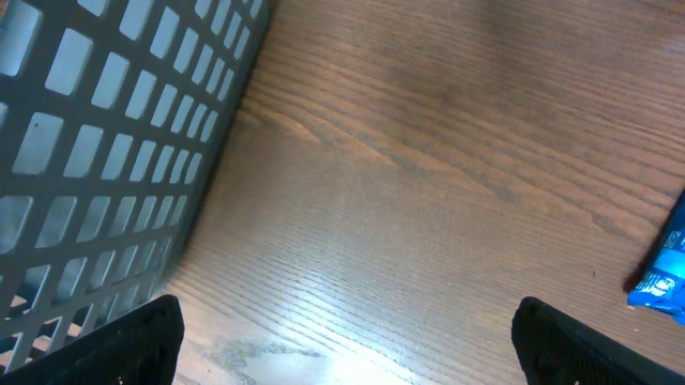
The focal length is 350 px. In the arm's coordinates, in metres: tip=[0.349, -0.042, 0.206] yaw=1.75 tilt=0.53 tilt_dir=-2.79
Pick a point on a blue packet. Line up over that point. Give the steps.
Blue packet: pixel (657, 293)
Where the gripper would land: (368, 246)
Error right in the picture: about 0.224 m
Error up in the picture: about -0.031 m
Picture right, in the arm's axes = (cos(yaw), sin(yaw)) = (cos(1.75), sin(1.75)) = (-0.178, 0.984)
Picture up, in the arm's axes = (-sin(yaw), cos(yaw)) = (-0.984, -0.178)
Move = error right * picture right + error up * picture up = 0.224 * (-0.178, 0.984) + (-0.031) * (-0.984, -0.178) = (-0.009, 0.226) m
Goal = tip + move = (0.349, -0.042) + (-0.009, 0.226) = (0.340, 0.184) m
Length of the move = sqrt((-0.009)^2 + 0.226^2) = 0.226 m
Already lined up (within 0.02 m)? 0.226 >= 0.02, so no
